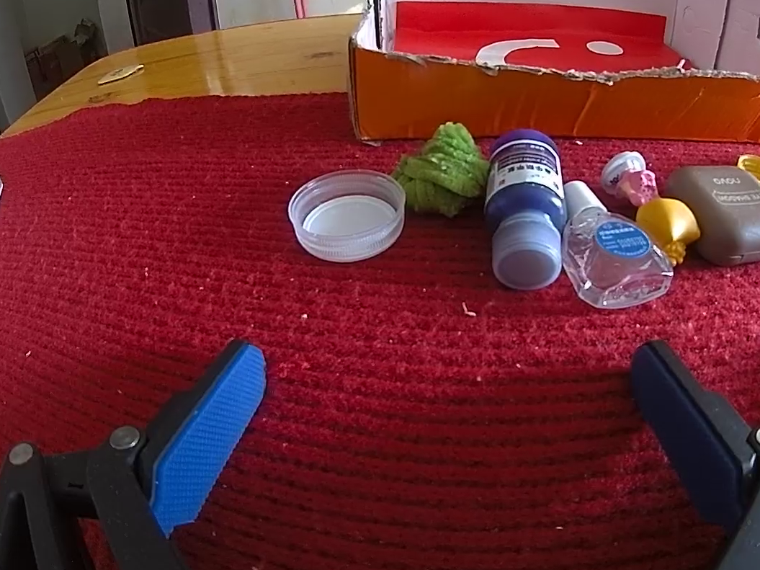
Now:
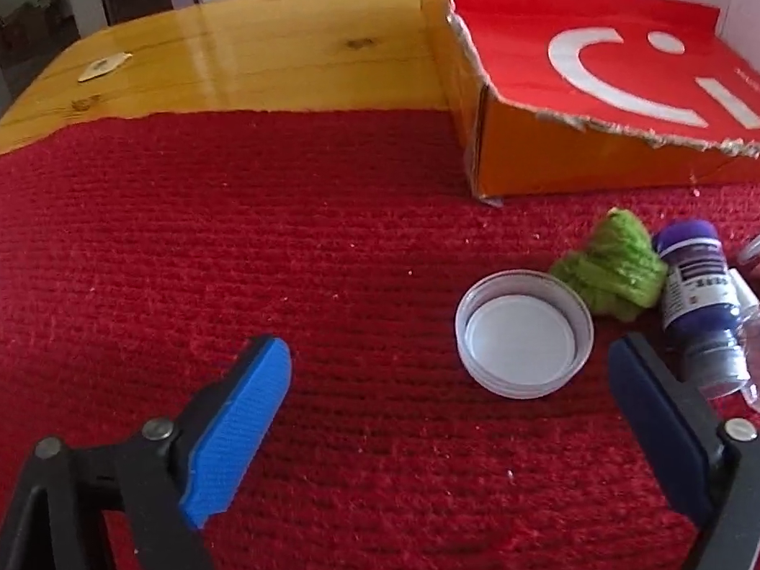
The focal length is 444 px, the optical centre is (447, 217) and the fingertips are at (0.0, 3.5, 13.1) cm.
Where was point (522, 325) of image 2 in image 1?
[355, 213]
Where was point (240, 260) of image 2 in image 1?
[174, 178]
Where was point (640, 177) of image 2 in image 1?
[506, 120]
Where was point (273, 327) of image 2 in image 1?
[178, 214]
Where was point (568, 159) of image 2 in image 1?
[429, 99]
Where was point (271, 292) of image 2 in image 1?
[186, 195]
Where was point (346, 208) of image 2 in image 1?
[260, 149]
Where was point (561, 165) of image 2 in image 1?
[423, 105]
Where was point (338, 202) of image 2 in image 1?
[256, 145]
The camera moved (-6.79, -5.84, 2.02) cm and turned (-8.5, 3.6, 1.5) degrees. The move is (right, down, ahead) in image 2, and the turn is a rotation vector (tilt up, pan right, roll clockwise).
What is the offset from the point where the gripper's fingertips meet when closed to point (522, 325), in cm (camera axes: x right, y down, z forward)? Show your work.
Same point in image 1: (355, 213)
Lens distortion: small
With the camera's turn undone = (355, 213) rotated by (8.5, -3.6, -1.5) degrees = (323, 149)
Disparity in x = 323 - 522 = -199 px
Pixels from centre = 323 - 447 = -124 px
Depth = (focal length · move right - pixels from centre · move ahead) / disparity = (444 · (-6.79) - (-124) · 2.02) / (-199) = (-3014.76 - (-250.48)) / (-199) = -2764.28 / (-199) = 13.9 cm
Right of the camera = (x - centre x) · depth / focal length = (522 - 447) · 13.9 / 444 = 2.3 cm
Down from the camera = (y - centre y) · depth / focal length = (325 - 217) · 13.9 / 444 = 3.4 cm
Offset = (right, down, depth) - fingertips = (2.3, 3.4, 13.9) - (0.0, 3.5, 13.1) = (2.3, -0.1, 0.8) cm
Between the fingers? maybe
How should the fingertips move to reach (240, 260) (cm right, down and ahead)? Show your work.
Same point in image 1: (174, 178)
Lens distortion: large, but it mostly cancels out here
With the camera's turn undone = (174, 178) rotated by (8.5, -3.6, -1.5) degrees = (125, 115)
Disparity in y = 115 - 260 = -145 px
Pixels from centre = 115 - 217 = -102 px
Depth = (focal length · move down - pixels from centre · move ahead) / disparity = (444 · (-5.84) - (-102) · 2.02) / (-145) = (-2592.96 - (-206.04)) / (-145) = -2386.92 / (-145) = 16.5 cm
Right of the camera ≈ -8.4 cm
Down from the camera ≈ 1.7 cm
Offset = (right, down, depth) - fingertips = (-8.4, 1.7, 16.5) - (0.0, 3.5, 13.1) = (-8.4, -1.8, 3.4) cm
Between the fingers? no
